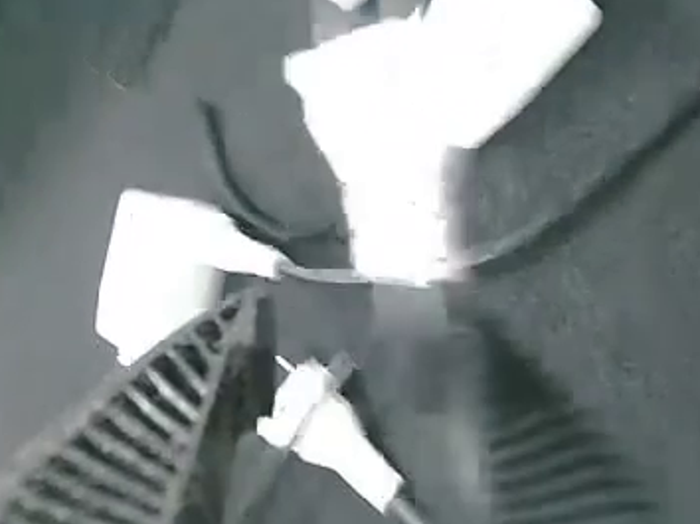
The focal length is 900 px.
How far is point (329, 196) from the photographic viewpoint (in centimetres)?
26.5

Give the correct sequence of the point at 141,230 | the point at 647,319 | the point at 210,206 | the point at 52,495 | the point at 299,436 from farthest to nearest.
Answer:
the point at 210,206 → the point at 141,230 → the point at 299,436 → the point at 647,319 → the point at 52,495

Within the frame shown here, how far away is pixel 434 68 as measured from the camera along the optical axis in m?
0.220

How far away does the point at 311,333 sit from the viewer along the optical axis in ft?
0.864

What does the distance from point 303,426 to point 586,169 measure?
4.06 inches

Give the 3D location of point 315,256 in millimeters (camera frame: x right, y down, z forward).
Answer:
(-10, -2, 266)

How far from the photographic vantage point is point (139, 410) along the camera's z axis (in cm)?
10.5

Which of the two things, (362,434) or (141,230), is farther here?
(141,230)

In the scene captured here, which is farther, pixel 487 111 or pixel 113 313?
pixel 113 313

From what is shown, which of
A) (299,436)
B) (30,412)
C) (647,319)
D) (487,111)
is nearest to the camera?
(647,319)

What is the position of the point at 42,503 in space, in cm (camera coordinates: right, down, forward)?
(-3.1, 2.4, 9.1)

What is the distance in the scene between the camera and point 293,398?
250 millimetres

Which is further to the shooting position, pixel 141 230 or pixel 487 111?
pixel 141 230

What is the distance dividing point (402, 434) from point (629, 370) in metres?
0.065

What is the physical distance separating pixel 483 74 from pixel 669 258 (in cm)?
6.1

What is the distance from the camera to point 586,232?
0.669 ft

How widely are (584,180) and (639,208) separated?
15mm

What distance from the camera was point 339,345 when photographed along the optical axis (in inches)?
10.04

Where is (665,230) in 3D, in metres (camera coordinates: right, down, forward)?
(0.067, -0.007, 0.191)

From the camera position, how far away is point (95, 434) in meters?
0.100

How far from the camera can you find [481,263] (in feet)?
0.734

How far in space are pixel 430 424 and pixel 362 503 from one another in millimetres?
31

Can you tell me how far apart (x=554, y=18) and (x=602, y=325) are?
0.070 m
